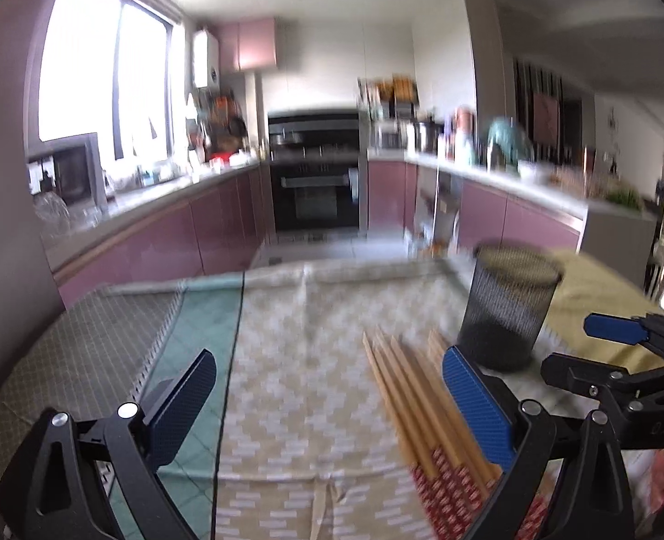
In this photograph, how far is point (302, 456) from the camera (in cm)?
16.3

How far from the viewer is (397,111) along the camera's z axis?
252.5 centimetres

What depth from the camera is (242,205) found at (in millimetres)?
1800

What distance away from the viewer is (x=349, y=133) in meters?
2.532

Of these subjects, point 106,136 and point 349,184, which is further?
point 349,184

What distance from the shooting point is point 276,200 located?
7.862ft

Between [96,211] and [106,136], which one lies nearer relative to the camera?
[96,211]

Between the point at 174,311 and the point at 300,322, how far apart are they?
0.165 meters

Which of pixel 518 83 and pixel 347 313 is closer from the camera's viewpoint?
pixel 347 313

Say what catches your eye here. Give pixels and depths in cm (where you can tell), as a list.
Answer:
- black mesh cup (508, 309)
- teal grid mat (198, 330): 28.9 cm
- beige patterned cloth (308, 339): 27.9 cm
- oven (315, 173): 231.6 cm

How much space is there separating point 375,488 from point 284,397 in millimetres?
105

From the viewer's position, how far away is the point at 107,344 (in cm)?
24.9

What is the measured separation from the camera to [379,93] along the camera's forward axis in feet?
7.922

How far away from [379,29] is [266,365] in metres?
3.268

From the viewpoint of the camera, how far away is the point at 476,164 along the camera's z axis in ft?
4.318

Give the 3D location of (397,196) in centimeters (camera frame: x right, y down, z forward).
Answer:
(59.1, -65.8, 243.4)

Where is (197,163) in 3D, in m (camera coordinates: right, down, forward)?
(-1.091, -0.867, 2.013)

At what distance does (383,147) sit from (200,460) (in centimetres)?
261.7
